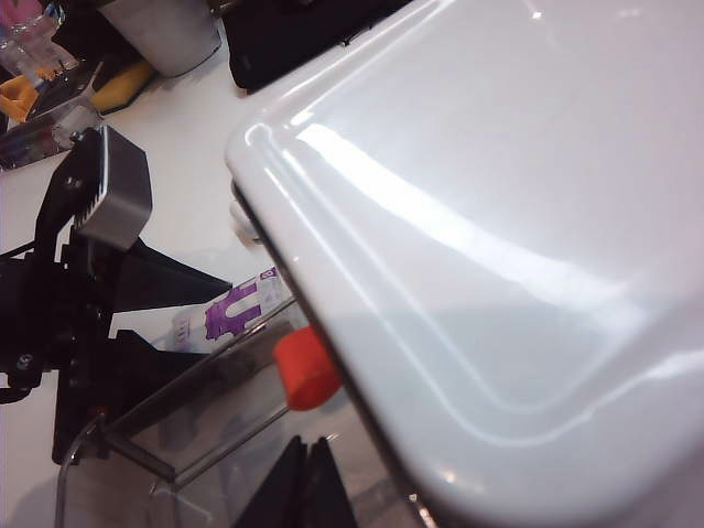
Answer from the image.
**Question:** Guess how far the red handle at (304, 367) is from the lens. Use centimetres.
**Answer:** 9.8 cm

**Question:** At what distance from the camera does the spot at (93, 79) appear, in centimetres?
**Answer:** 84.7 cm

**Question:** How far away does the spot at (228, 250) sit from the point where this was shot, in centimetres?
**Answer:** 39.6 cm

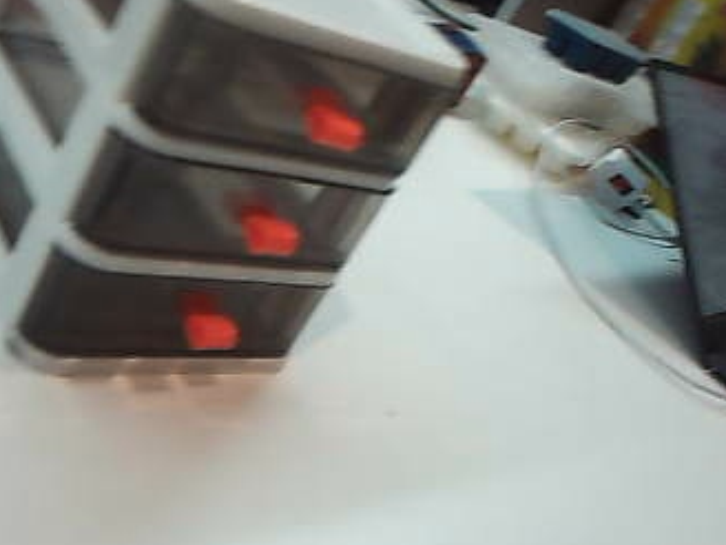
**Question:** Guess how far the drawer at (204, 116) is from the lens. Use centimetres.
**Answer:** 33.5 cm

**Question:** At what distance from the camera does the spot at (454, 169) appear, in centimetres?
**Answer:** 81.6 cm

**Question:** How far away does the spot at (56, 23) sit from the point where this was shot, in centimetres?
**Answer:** 36.5 cm

